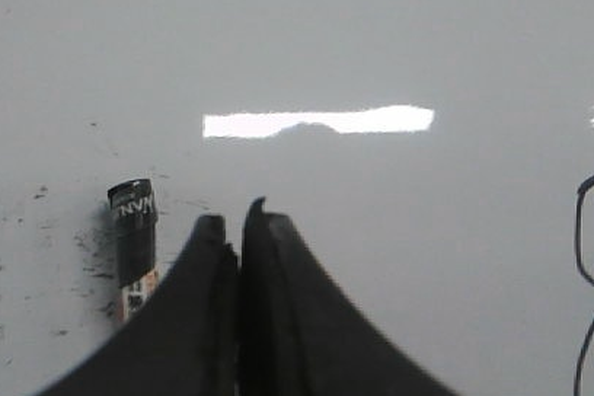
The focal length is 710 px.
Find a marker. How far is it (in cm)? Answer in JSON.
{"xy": [134, 211], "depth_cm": 32.5}
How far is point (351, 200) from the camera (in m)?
0.368
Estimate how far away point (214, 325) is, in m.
0.083
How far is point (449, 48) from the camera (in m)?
0.380
